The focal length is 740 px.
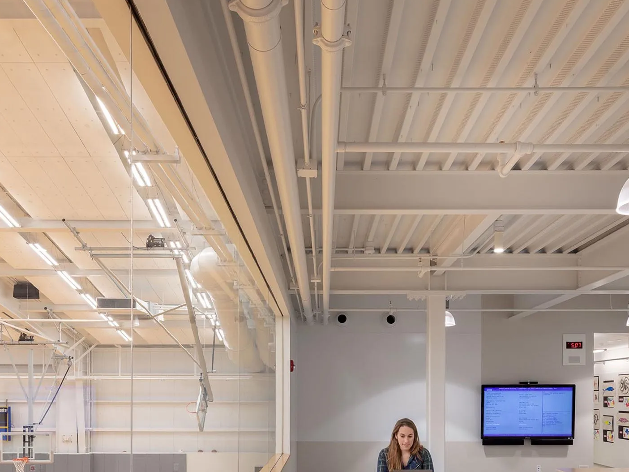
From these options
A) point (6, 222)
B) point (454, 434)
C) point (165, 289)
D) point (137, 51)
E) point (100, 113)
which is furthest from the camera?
point (454, 434)

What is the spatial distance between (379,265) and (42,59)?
811 cm

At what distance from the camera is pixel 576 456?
13277mm

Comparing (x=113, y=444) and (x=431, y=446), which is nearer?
(x=113, y=444)

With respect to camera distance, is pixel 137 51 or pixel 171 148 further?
pixel 171 148

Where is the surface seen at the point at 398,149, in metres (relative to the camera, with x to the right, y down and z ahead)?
(0.47, -0.48, 4.15)

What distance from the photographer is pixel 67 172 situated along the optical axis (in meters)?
1.64

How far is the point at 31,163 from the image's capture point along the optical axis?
150 centimetres

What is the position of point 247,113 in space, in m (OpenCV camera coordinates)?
(-0.38, -0.70, 4.22)

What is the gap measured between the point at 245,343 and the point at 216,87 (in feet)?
10.5

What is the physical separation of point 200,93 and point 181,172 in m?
0.65

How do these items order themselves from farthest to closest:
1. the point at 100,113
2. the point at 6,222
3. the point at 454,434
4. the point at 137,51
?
the point at 454,434 > the point at 137,51 > the point at 100,113 > the point at 6,222

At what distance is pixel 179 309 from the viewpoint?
2.85 metres

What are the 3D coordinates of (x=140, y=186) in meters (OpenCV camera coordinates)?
(-0.51, -0.14, 2.14)

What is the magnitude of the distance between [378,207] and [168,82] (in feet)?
11.1

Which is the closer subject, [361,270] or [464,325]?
[361,270]

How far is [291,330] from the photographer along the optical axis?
1088 centimetres

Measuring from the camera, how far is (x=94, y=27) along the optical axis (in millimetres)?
1810

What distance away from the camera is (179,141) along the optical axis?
2840 millimetres

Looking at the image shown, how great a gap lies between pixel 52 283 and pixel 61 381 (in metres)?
0.22

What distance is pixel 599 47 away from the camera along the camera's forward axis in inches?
140

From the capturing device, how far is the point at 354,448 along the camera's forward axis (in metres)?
13.3

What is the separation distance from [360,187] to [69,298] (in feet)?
13.5
